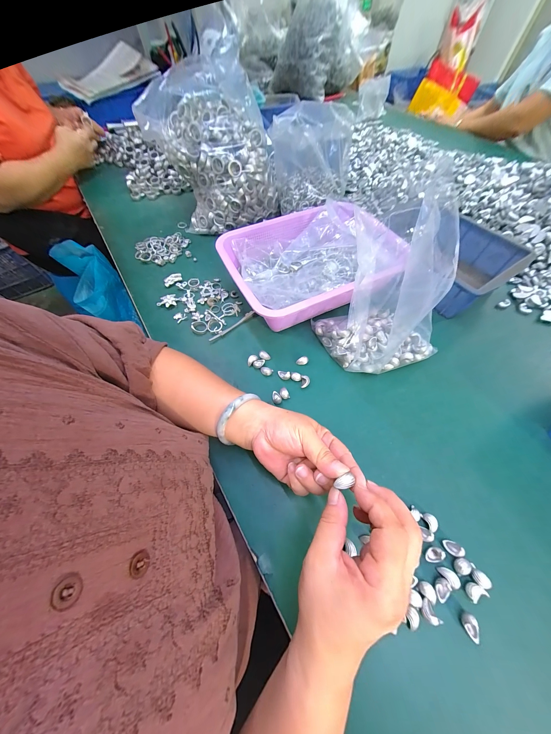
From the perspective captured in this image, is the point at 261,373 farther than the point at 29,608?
Yes

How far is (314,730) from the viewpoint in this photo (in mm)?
145

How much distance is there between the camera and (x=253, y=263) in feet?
1.45

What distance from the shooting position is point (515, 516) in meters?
0.27

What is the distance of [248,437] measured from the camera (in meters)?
0.26

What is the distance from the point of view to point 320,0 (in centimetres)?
90.6

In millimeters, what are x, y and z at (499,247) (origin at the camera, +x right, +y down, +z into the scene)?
(418, -224, 432)

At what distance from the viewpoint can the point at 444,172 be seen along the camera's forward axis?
60.3cm

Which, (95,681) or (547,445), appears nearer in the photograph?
(95,681)

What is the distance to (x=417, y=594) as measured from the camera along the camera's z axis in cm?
23.4

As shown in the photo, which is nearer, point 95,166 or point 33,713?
point 33,713

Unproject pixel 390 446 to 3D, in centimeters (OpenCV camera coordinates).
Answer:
(15.8, 10.9, 31.6)

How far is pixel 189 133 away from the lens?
40.2 centimetres

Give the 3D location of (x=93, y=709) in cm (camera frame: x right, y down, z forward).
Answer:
(-8.4, 15.8, 10.7)

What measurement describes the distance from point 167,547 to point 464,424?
0.39m

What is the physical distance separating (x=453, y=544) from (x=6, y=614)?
1.183ft

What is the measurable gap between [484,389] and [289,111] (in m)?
0.56

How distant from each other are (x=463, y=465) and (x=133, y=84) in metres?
1.30

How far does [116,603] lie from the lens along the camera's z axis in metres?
0.13

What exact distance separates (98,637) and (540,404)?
0.54 metres

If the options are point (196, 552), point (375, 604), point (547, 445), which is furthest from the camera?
point (547, 445)

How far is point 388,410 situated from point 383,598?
0.772 ft

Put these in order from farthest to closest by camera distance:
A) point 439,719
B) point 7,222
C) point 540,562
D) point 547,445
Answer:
point 7,222 → point 547,445 → point 540,562 → point 439,719
